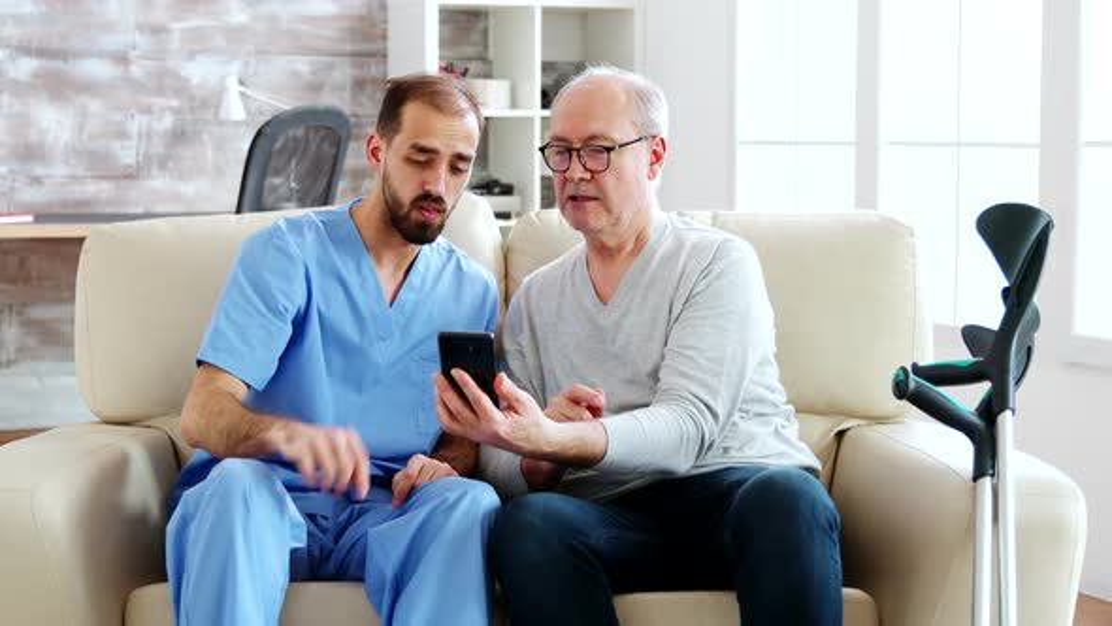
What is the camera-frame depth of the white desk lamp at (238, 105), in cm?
537.9
